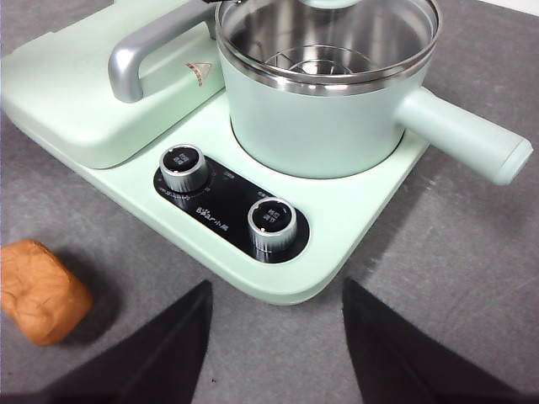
What's the physical length of the pot handle at (494, 151)? No need to be exact.
8 cm
Do you know how wide the pot handle at (494, 151) is? No need to be exact.
3 cm
What's the camera's distance to the pot handle at (494, 151)? No need to be exact.
23 cm
